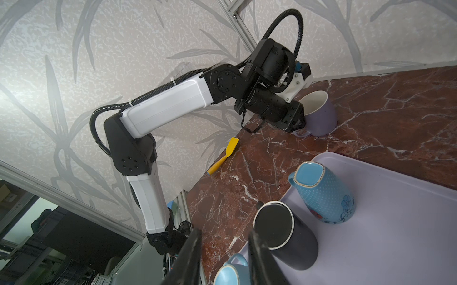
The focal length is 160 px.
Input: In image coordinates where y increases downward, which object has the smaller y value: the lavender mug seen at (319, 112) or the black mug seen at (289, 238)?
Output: The lavender mug.
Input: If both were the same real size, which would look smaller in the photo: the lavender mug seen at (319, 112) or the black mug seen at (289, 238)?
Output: The lavender mug.
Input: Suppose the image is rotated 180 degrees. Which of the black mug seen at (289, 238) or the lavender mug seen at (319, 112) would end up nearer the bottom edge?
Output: The lavender mug.
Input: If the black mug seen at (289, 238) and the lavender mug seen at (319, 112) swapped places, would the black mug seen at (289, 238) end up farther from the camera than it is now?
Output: Yes.
